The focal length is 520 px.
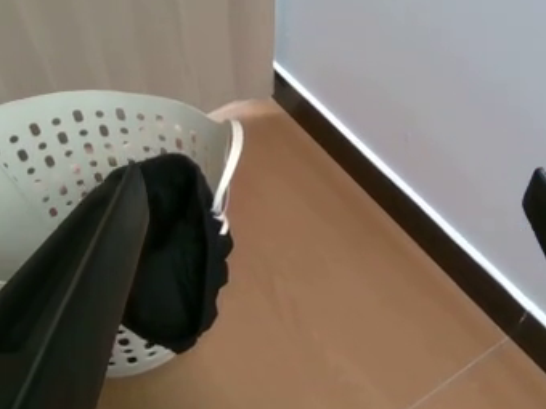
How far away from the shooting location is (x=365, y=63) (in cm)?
100.7

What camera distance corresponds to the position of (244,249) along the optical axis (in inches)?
41.63

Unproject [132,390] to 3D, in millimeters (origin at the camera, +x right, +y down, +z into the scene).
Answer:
(-227, 303, 863)

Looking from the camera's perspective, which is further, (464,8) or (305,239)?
(305,239)

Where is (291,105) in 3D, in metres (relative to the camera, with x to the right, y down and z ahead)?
(0.049, -0.249, 1.318)

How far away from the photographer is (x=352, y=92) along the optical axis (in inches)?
42.62

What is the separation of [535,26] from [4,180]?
0.813m

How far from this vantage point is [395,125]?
1.001 m

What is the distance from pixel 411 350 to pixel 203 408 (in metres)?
0.368

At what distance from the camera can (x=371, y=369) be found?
2.902ft

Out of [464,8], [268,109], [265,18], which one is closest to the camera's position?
[464,8]

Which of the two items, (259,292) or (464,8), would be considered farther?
(259,292)

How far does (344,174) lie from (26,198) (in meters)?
0.658

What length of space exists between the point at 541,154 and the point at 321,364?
48.4cm

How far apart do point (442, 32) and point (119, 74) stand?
65.7 centimetres

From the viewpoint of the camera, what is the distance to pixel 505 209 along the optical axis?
0.833 meters

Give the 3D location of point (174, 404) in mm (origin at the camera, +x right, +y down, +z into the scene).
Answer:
(-157, 322, 848)

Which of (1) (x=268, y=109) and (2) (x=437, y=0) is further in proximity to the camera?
(1) (x=268, y=109)

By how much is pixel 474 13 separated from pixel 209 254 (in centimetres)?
51.0

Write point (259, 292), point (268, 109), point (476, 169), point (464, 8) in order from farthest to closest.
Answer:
point (268, 109) → point (259, 292) → point (476, 169) → point (464, 8)

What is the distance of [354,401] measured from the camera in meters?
0.848

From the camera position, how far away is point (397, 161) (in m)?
1.038

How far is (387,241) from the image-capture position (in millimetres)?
1074
